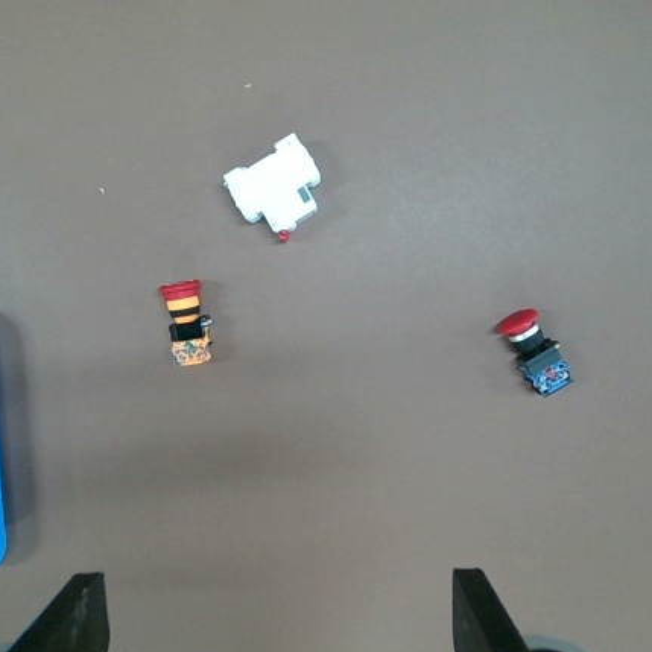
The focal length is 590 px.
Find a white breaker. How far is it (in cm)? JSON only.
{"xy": [274, 184], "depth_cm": 51.4}
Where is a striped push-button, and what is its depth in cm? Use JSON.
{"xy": [187, 324], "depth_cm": 54.2}
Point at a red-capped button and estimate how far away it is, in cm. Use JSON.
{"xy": [532, 348], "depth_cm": 54.4}
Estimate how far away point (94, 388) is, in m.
0.58
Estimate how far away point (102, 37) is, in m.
0.53
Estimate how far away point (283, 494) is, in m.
0.59
